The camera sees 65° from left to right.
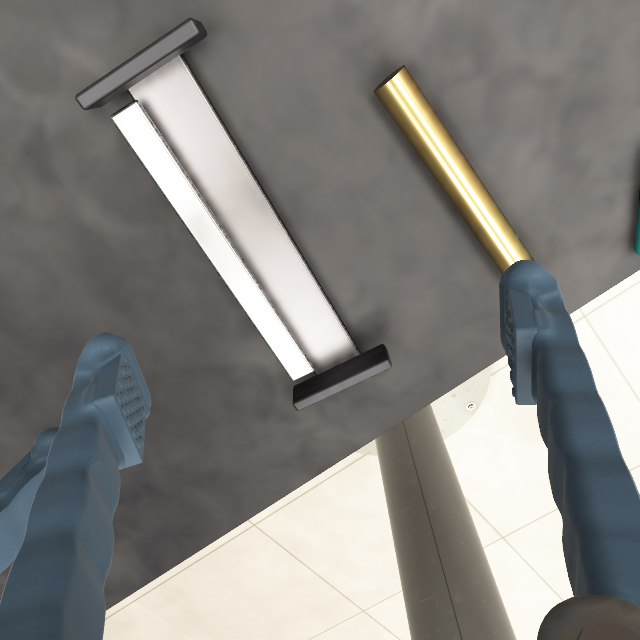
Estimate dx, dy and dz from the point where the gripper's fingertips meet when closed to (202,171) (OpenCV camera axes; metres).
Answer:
(-0.065, -0.089, 0.105)

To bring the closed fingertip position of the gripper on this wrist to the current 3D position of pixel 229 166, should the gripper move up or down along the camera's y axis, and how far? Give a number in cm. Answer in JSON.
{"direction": "up", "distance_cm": 9.2}

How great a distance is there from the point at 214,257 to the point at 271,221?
0.130 feet

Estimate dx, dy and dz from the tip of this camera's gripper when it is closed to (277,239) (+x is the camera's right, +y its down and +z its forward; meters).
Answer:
(-0.024, -0.054, 0.124)

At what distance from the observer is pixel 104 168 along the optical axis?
0.943 ft

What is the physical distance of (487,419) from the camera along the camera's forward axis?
4.892 feet

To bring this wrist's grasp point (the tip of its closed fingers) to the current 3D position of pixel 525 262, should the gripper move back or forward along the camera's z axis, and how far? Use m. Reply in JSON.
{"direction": "back", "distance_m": 0.020}

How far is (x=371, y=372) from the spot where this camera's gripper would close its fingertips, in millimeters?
148

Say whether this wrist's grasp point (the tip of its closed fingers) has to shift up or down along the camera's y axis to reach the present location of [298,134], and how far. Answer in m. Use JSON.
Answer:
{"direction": "up", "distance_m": 0.110}

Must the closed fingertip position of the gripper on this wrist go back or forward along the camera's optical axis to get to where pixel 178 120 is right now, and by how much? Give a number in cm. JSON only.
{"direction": "forward", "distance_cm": 9.3}

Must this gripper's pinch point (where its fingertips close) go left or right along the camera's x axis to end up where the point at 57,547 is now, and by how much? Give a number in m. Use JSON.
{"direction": "left", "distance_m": 0.049}

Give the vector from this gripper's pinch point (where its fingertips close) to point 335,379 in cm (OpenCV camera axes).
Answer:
(1.1, 3.3, 14.9)

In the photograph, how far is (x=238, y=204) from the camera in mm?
290

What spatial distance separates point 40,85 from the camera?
0.878 ft

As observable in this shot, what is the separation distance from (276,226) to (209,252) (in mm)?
42

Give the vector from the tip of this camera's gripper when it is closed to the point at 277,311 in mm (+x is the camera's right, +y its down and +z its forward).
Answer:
(-25, -11, 139)

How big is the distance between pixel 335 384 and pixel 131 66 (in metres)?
0.21

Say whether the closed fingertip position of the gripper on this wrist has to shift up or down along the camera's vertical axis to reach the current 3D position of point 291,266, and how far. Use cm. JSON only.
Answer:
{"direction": "up", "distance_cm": 3.9}

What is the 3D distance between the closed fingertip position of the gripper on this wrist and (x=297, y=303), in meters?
0.14

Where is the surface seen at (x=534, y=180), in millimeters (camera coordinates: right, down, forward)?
(126, -82, 296)
